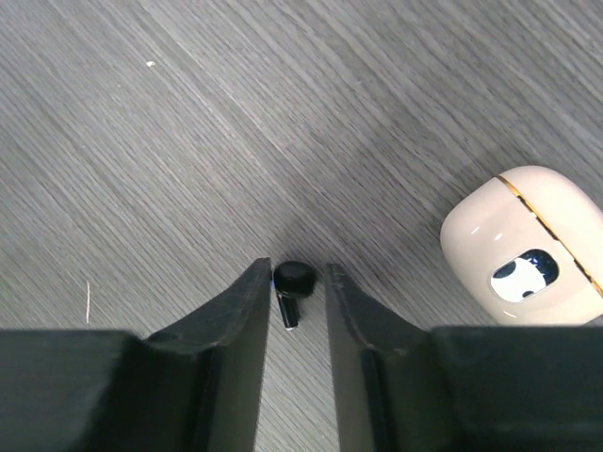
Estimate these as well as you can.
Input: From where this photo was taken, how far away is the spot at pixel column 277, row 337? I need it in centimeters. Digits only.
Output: 17
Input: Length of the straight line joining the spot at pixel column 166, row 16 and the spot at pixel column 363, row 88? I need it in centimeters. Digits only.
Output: 8
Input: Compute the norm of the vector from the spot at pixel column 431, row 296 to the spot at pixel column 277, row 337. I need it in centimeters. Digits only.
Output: 7
